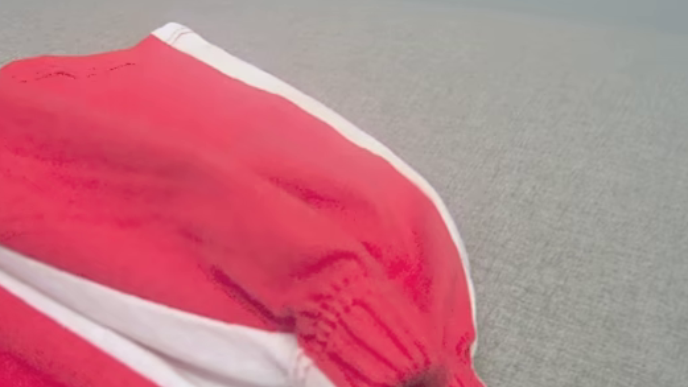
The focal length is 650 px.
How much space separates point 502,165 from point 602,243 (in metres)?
0.06

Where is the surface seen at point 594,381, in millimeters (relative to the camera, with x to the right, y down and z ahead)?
(71, 53, 180)

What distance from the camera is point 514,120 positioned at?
0.29 m

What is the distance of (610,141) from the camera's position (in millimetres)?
266

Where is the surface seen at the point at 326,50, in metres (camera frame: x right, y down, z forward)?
(-0.010, -0.077, 0.370)

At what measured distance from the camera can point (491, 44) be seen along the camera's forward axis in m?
0.35

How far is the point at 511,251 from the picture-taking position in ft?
0.73

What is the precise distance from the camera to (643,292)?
203 mm

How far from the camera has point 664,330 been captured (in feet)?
0.62

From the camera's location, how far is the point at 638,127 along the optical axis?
0.27m

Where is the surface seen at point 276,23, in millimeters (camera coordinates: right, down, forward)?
(-42, -102, 413)

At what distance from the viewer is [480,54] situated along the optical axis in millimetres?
341

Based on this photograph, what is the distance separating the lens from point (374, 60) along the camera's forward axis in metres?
0.35
